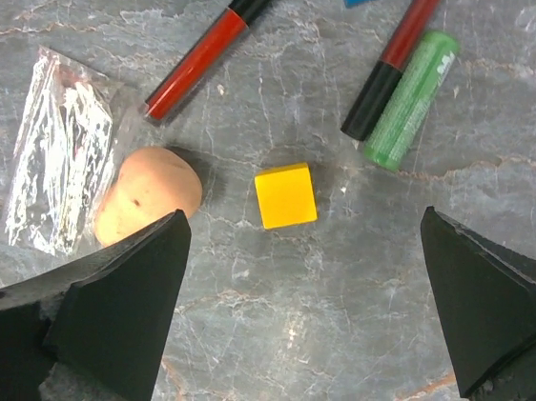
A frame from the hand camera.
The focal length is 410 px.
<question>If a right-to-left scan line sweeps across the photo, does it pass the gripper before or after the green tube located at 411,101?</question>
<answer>after</answer>
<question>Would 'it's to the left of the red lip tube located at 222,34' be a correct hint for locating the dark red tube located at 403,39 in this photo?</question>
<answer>no</answer>
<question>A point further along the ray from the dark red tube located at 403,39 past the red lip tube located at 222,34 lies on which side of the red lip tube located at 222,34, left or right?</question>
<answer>left</answer>
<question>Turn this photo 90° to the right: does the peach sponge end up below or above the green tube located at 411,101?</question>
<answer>above</answer>
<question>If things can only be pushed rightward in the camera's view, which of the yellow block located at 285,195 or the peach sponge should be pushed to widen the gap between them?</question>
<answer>the yellow block</answer>
